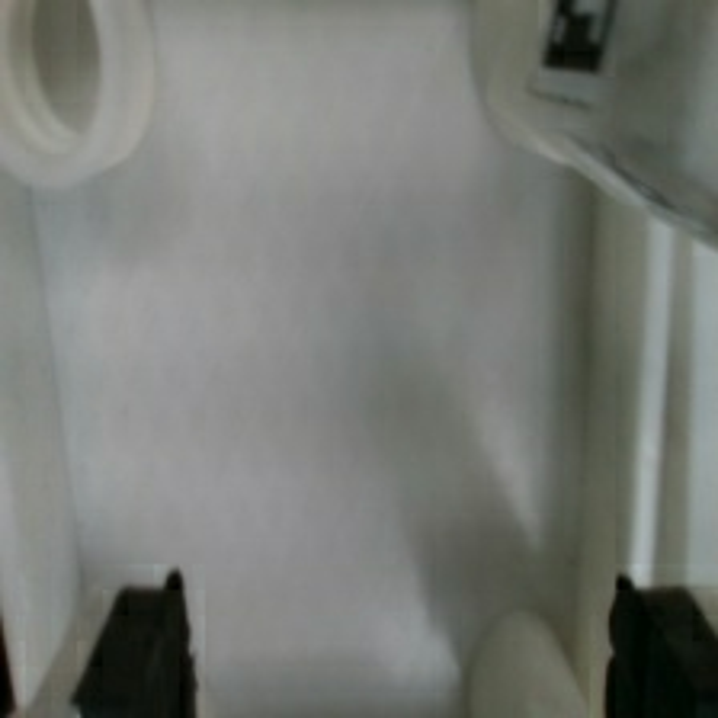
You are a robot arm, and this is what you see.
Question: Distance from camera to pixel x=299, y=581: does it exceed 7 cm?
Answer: Yes.

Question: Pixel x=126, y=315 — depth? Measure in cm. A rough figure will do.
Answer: Roughly 14 cm.

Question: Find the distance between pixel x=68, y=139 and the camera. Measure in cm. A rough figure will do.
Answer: Pixel x=68, y=139 sits about 12 cm away.

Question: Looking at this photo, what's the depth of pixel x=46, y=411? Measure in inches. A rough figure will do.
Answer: Somewhere near 5 in.

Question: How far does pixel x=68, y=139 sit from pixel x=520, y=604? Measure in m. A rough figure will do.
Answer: It comes to 0.15 m.

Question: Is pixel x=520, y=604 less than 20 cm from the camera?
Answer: Yes.

